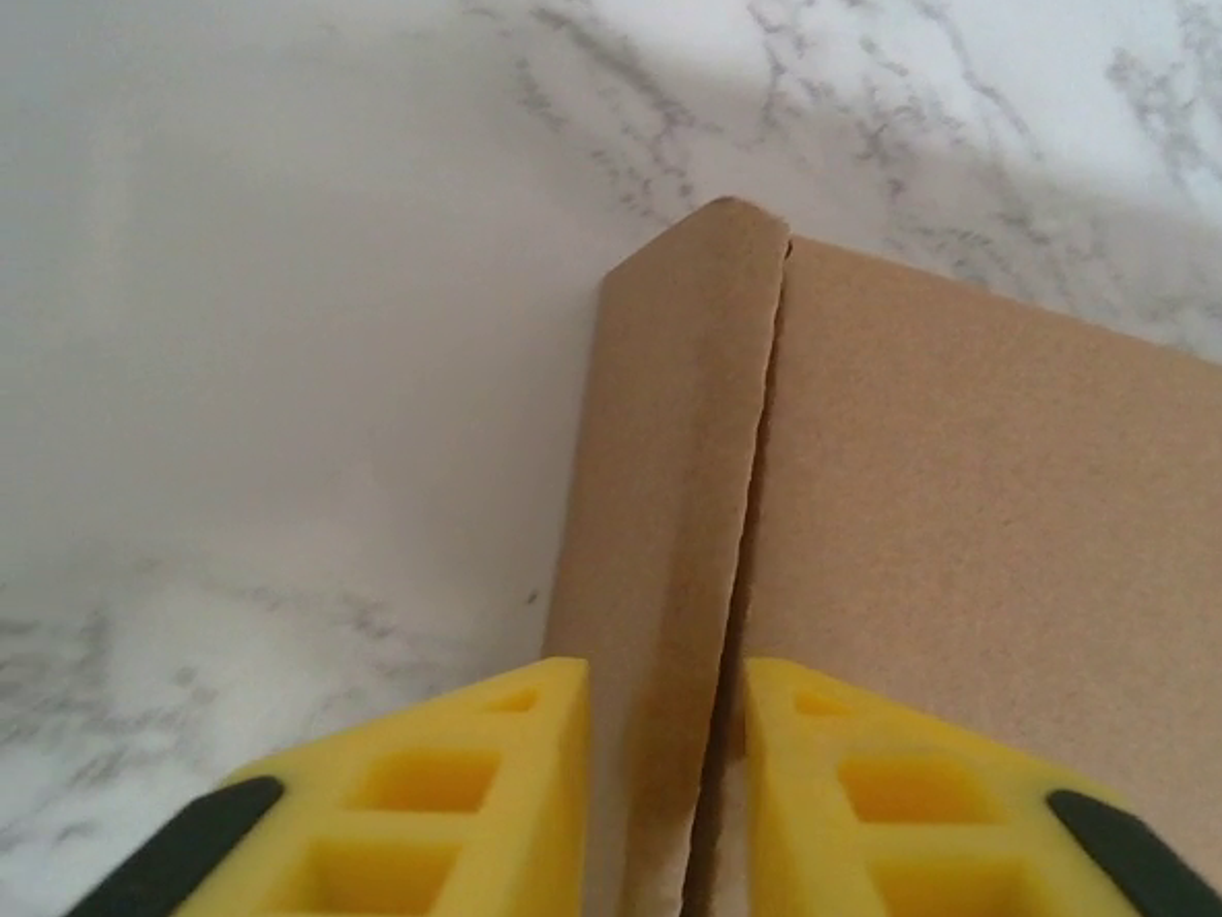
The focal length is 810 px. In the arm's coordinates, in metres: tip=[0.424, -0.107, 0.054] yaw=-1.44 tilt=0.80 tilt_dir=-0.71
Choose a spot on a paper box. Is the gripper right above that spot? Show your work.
Paper box: at (1033, 620)
Spot straight below the gripper: (665, 702)
Error right in the picture ≈ 0.059 m
Error up in the picture ≈ 0.004 m
Picture right, in the arm's axes = (cos(yaw), sin(yaw)) = (cos(-1.44), sin(-1.44)) = (0.130, -0.991)
Picture up, in the arm's axes = (-sin(yaw), cos(yaw)) = (0.991, 0.130)
Move = error right * picture right + error up * picture up = 0.059 * (0.130, -0.991) + 0.004 * (0.991, 0.130) = (0.012, -0.058) m
Goal = tip + move = (0.424, -0.107) + (0.012, -0.058) = (0.436, -0.165) m
Distance to move = sqrt(0.012^2 + (-0.058)^2) = 0.059 m
Lined up (within 0.02 m)? 0.059 >= 0.02, so no
